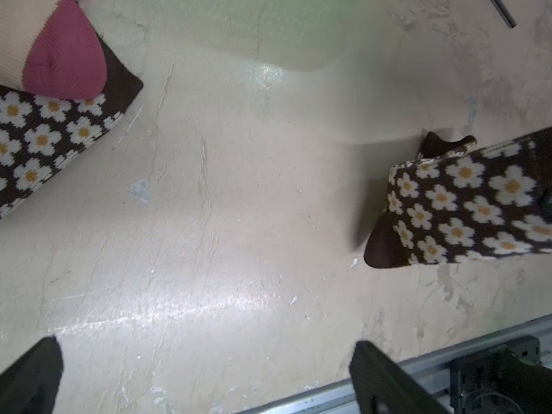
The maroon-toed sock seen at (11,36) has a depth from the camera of 12.9 centimeters.
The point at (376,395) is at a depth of 9.3 centimeters.
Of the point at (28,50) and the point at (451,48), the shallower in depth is the point at (28,50).
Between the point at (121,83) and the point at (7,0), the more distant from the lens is the point at (121,83).
